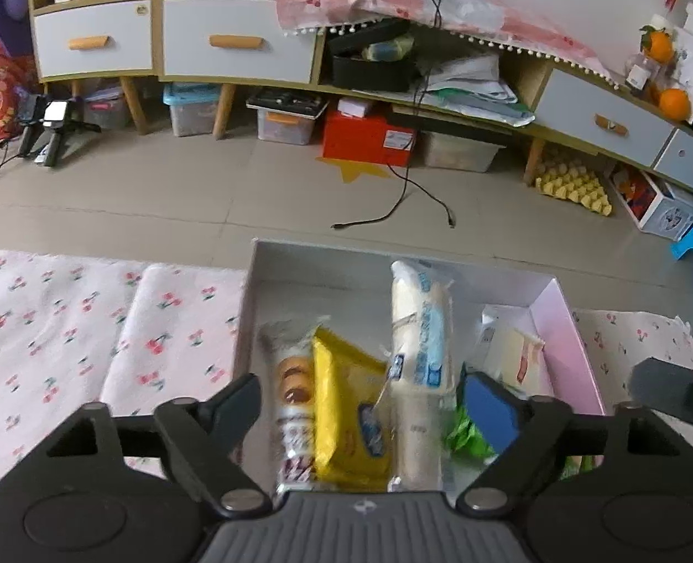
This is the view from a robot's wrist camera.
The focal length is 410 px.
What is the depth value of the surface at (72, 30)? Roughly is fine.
69 cm.

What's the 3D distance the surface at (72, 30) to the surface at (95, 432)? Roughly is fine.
107 cm.

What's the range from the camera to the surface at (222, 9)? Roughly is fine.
71 cm.

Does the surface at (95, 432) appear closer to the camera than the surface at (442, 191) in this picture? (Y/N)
Y.

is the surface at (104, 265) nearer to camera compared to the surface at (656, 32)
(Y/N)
Y.

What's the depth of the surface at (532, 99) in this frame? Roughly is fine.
87 cm.

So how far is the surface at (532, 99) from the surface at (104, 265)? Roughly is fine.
97 cm.

